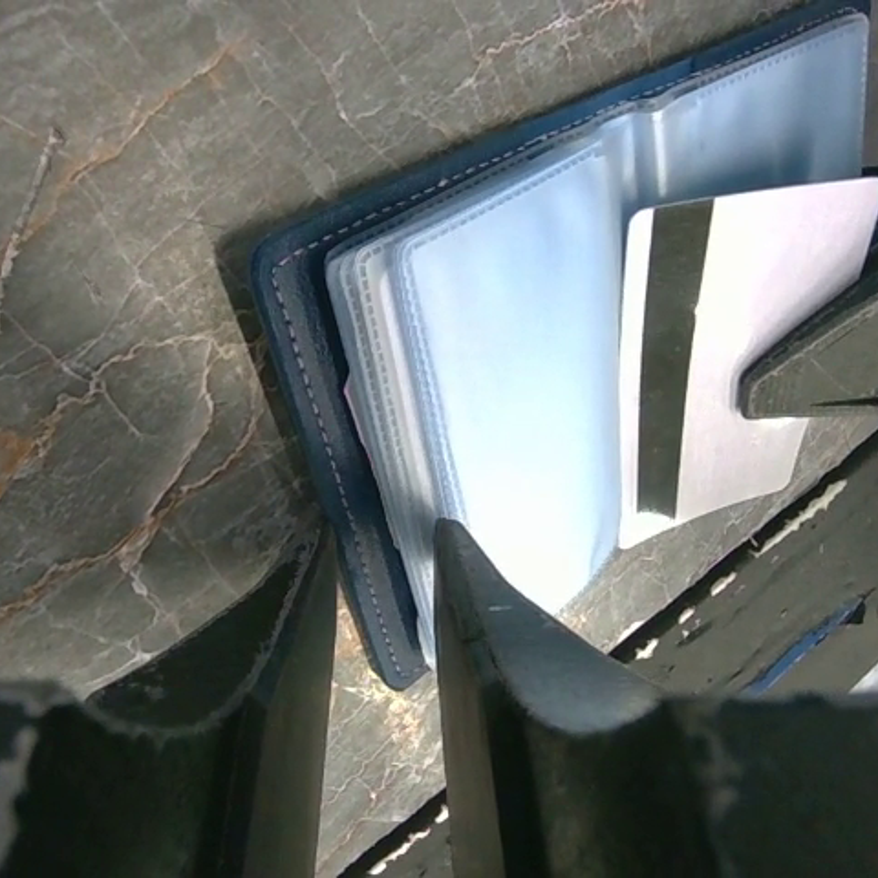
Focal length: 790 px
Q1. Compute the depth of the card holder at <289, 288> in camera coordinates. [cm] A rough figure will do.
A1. 12

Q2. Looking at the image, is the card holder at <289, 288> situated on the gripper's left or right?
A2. left

